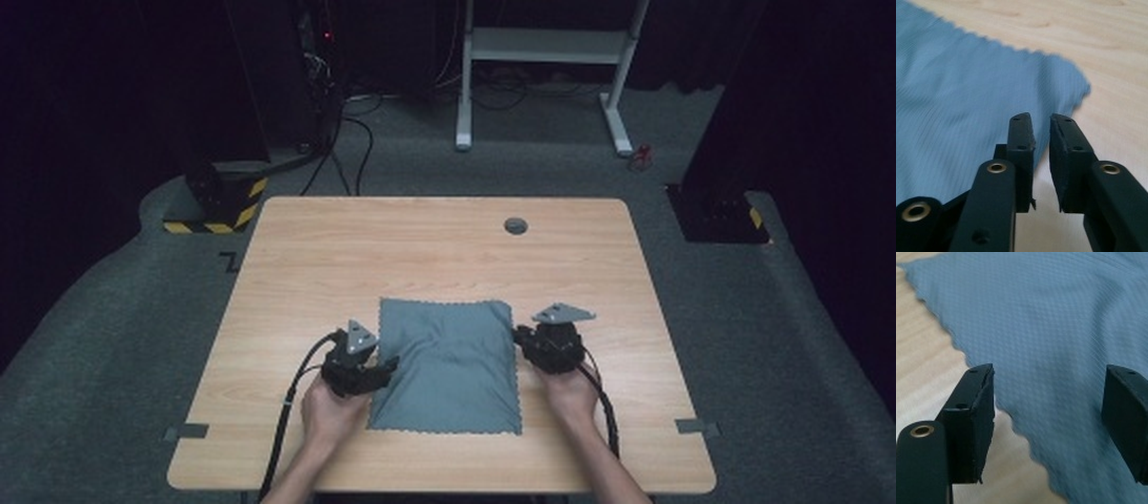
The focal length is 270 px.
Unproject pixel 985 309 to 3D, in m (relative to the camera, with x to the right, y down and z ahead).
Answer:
(-0.020, -0.038, 0.146)

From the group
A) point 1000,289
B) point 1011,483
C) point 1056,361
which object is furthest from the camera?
point 1000,289

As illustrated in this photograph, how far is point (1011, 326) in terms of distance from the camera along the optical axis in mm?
141

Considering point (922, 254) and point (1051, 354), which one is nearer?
point (1051, 354)

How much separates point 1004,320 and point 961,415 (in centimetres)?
8.3

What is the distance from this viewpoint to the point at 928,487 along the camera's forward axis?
5.2 cm

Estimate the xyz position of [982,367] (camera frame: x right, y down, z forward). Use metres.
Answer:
(-0.014, -0.004, 0.095)

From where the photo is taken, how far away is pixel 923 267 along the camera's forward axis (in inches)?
6.46

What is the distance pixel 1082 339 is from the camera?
13.6cm

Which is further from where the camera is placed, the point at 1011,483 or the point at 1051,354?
the point at 1051,354

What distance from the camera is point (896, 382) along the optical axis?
4.99 inches

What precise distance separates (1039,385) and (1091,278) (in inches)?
3.06

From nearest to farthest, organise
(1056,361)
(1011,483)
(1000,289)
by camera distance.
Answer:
1. (1011,483)
2. (1056,361)
3. (1000,289)

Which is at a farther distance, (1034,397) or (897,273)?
(897,273)

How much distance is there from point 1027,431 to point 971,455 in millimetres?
44

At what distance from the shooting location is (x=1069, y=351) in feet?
0.435

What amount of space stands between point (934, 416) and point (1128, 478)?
85 mm

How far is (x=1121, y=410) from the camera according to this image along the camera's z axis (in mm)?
83

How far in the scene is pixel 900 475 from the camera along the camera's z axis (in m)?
0.055

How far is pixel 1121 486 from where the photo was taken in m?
0.104

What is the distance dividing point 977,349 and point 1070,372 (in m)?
0.048

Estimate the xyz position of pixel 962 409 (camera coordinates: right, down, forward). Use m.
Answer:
(-0.016, 0.008, 0.072)
